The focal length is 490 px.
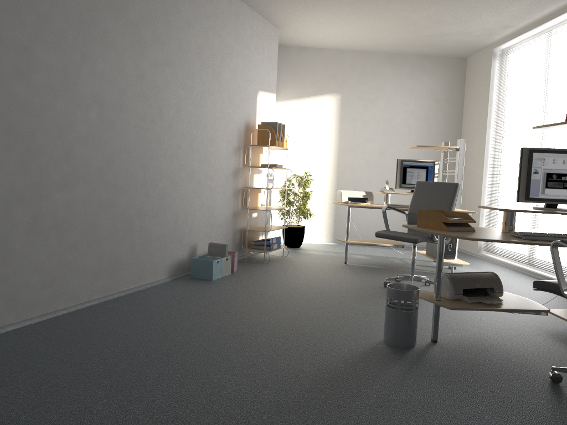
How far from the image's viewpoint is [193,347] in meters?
2.91

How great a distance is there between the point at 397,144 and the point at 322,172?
1262 mm

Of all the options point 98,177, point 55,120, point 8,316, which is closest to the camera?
point 8,316

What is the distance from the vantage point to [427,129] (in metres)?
7.69

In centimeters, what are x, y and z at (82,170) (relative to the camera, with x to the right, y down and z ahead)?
(-146, -30, 356)

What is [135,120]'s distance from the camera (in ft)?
13.3

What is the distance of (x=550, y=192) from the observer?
3.33 metres

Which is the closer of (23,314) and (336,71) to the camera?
(23,314)

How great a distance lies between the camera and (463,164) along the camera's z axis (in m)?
5.85

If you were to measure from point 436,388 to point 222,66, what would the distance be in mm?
3996

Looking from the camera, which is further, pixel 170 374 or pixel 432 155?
pixel 432 155

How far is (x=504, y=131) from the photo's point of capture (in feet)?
22.4

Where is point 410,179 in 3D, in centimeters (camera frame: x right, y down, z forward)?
(157, -41, 608)

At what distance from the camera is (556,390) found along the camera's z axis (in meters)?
2.54

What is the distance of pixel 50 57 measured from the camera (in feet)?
10.6

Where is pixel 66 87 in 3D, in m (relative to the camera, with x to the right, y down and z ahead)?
(-1.49, -0.86, 3.37)

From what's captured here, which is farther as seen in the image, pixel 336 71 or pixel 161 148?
pixel 336 71

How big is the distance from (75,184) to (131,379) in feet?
5.42

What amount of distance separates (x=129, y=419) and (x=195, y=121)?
335 centimetres

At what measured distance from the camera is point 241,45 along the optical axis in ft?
18.6

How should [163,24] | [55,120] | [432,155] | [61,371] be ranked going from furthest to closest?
[432,155]
[163,24]
[55,120]
[61,371]

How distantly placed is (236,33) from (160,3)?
1.40 m

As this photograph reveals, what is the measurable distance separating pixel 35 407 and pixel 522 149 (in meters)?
3.23
